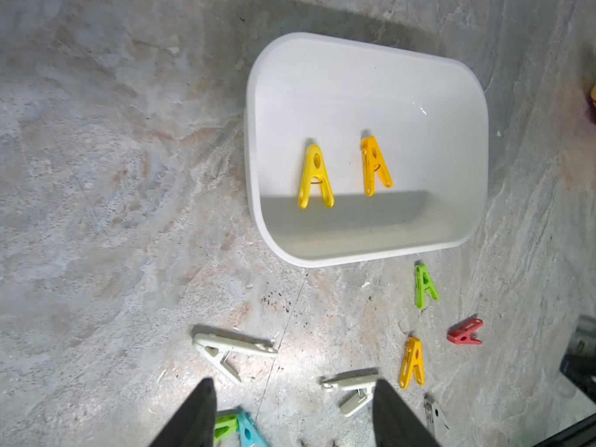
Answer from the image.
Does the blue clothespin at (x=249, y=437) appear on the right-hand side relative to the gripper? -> No
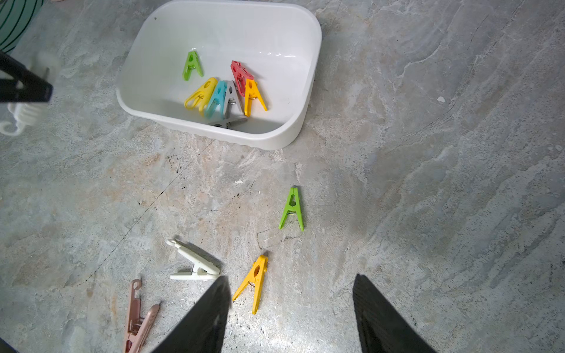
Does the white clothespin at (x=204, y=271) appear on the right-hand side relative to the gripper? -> No
